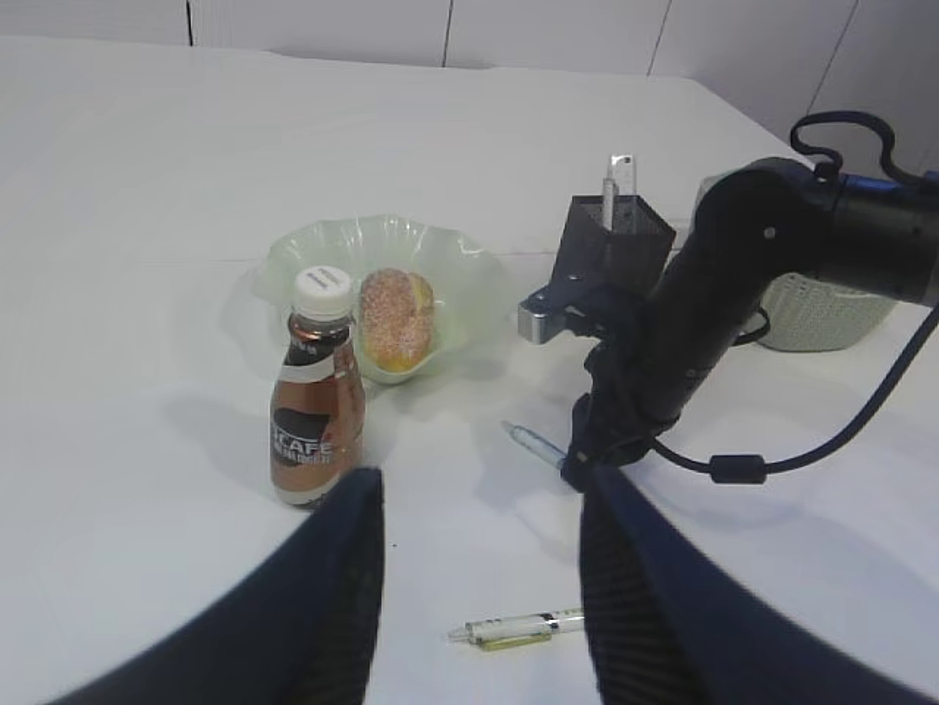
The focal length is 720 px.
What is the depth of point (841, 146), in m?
1.610
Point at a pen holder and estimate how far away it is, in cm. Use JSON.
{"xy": [618, 238], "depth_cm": 61.2}
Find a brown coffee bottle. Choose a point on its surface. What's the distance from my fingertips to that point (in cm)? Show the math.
Where the fingertips would meet: at (484, 519), depth ≈ 12.0 cm
Brown coffee bottle: at (314, 398), depth ≈ 41.7 cm
Forward = object depth − fingertip depth = 41.7 − 12.0 = 29.7 cm
Right of the fingertips ≈ -9.3 cm
Down from the fingertips ≈ 0.9 cm
Total distance = √(forward² + right² + down²) = √(29.7² + (-9.3)² + 0.9²) = 31.1 cm
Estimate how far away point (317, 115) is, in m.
0.994
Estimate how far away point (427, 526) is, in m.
0.476
